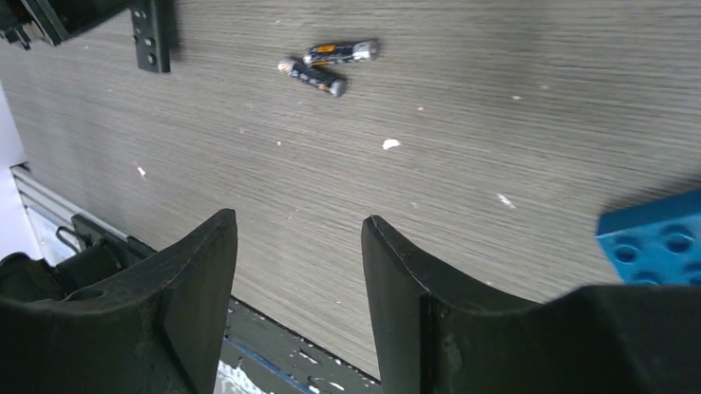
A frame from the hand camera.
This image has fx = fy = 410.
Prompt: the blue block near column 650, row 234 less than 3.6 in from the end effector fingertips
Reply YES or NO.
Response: NO

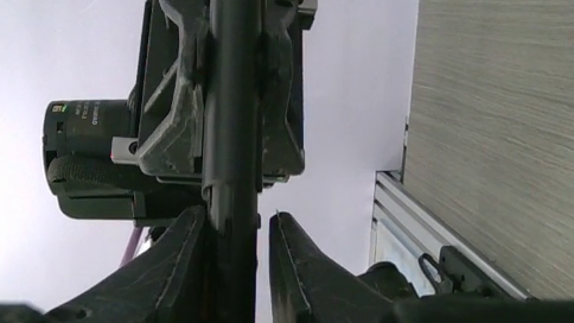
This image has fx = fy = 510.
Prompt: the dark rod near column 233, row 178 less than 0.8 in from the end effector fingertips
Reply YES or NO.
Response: NO

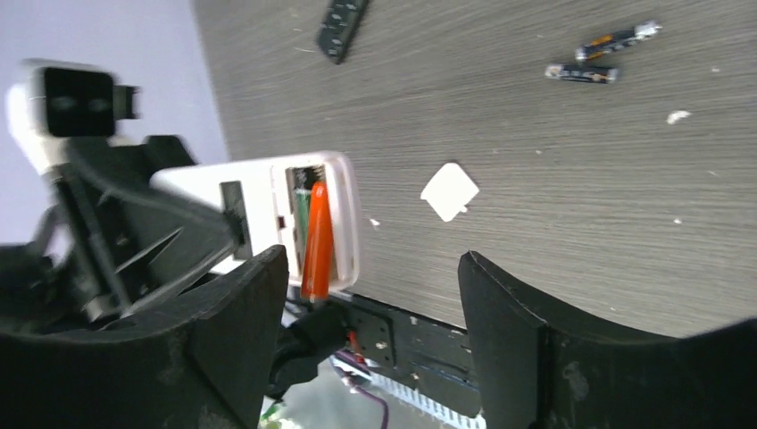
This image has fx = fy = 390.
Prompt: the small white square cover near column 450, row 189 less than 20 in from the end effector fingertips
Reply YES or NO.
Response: YES

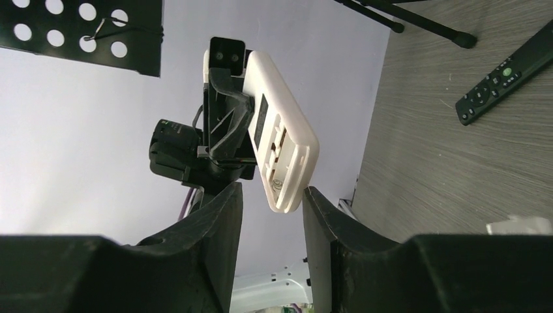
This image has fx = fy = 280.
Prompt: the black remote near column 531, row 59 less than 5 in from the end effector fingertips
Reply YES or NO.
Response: NO

